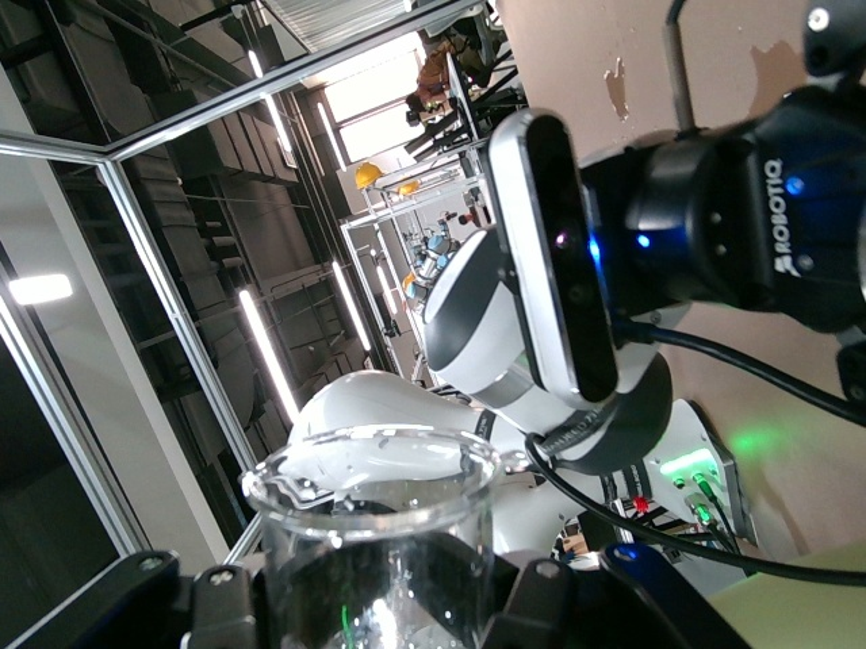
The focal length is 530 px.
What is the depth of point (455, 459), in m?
0.129
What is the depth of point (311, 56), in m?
1.334
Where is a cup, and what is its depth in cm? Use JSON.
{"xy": [376, 530], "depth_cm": 9.6}
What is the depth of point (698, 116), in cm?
56.2
